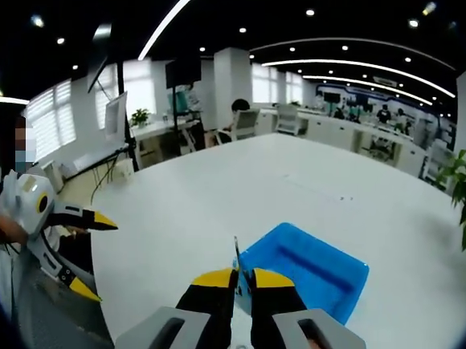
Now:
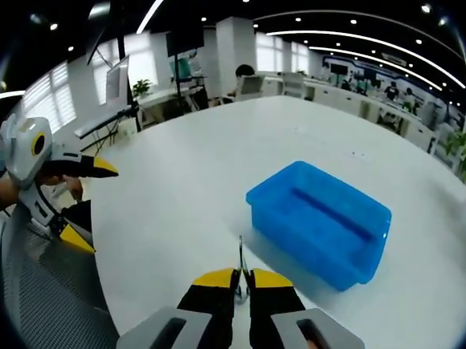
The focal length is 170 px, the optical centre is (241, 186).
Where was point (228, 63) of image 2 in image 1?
[225, 95]
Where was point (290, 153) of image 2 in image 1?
[279, 202]
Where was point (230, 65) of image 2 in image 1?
[226, 97]
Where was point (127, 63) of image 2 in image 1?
[125, 98]
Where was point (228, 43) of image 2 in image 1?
[225, 75]
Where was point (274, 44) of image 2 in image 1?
[269, 75]
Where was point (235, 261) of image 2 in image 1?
hidden
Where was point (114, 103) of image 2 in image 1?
[112, 138]
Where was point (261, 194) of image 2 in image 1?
[250, 257]
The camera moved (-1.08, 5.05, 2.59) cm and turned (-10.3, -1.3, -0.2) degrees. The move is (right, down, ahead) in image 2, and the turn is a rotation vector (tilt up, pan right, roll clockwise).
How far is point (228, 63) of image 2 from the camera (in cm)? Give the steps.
Same point in image 1: (225, 95)
Lens distortion: too large to triangulate
Depth ≈ 335.4 cm
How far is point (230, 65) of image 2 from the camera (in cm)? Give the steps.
Same point in image 1: (226, 97)
Lens distortion: too large to triangulate
Depth ≈ 336.9 cm
